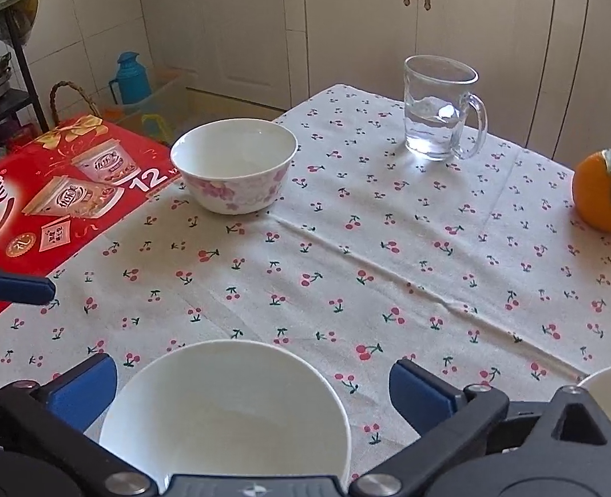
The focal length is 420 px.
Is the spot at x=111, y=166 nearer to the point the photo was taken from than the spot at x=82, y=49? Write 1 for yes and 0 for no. 1
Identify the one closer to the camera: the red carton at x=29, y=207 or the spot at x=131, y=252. spot at x=131, y=252
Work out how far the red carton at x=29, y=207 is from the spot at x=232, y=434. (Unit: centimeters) 41.8
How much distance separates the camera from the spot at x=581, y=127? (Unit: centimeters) 94.4
